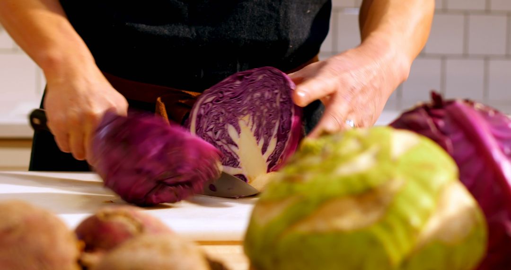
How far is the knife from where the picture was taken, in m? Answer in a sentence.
I'd estimate 1.205 meters.

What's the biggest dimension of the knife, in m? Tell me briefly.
Around 0.327 meters, longest side.

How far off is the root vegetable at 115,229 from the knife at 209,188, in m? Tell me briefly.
About 0.481 meters, straight-line.

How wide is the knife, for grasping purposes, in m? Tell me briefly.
Maybe 0.040 meters.

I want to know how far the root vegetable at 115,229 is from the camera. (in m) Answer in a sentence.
Its depth is about 0.728 meters.

